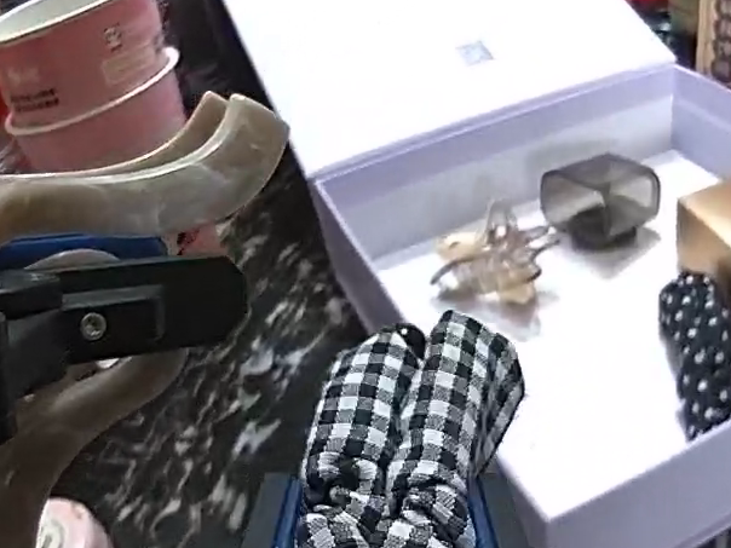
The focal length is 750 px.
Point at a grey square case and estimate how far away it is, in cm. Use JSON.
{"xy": [602, 197], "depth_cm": 33.4}
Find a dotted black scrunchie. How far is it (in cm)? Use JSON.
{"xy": [701, 353], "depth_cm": 26.0}
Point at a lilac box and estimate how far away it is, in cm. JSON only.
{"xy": [677, 513], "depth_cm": 21.2}
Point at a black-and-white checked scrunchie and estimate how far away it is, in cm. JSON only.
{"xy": [399, 537], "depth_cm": 10.2}
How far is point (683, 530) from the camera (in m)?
0.220
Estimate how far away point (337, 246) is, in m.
0.353
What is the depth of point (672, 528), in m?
0.216
